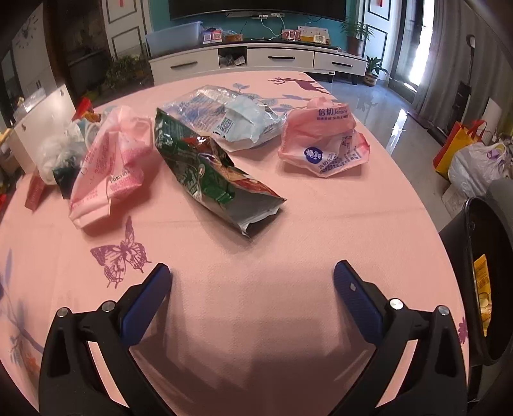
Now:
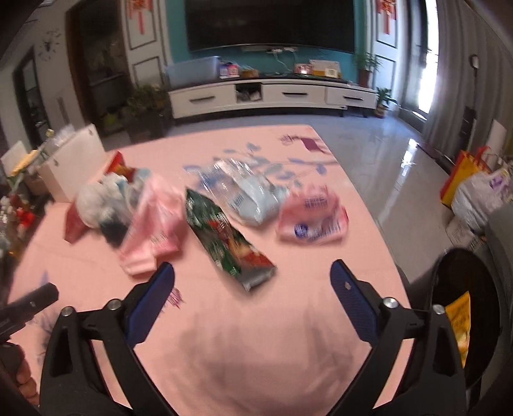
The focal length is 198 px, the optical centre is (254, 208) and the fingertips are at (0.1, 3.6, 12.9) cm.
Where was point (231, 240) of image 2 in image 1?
[217, 159]
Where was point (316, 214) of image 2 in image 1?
[333, 130]
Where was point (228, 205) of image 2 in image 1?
[213, 133]
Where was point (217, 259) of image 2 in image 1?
[196, 189]
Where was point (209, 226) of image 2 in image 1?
[184, 144]
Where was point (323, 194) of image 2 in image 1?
[340, 104]
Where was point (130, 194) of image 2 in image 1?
[91, 131]
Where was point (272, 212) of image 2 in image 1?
[271, 133]
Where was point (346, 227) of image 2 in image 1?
[368, 154]
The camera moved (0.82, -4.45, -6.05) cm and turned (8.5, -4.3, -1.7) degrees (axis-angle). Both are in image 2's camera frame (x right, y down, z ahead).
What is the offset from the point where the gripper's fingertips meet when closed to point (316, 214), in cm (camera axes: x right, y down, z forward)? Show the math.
Same point in image 1: (333, 130)
Lens distortion: too large to triangulate
Depth by eye ≈ 19.9 cm
Right of the camera ≈ 6.4 cm
Down from the camera ≈ 0.6 cm
Offset = (right, down, depth) - fingertips = (6.4, 0.6, 19.9) - (0.1, 3.6, 12.9) = (6.3, -3.0, 7.0) cm
Is that point where the fingertips would close? no
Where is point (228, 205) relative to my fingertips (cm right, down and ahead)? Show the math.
Same point in image 1: (213, 133)
Lens distortion: too large to triangulate
Depth by eye ≈ 26.0 cm
Right of the camera = (x - centre x) × depth / focal length = (228 - 254) × 26.0 / 198 = -3.4 cm
Down from the camera = (y - centre y) × depth / focal length = (205 - 208) × 26.0 / 198 = -0.4 cm
Offset = (right, down, depth) - fingertips = (-3.4, -0.4, 26.0) - (0.1, 3.6, 12.9) = (-3.5, -4.0, 13.1) cm
Is that point where the fingertips would close? no
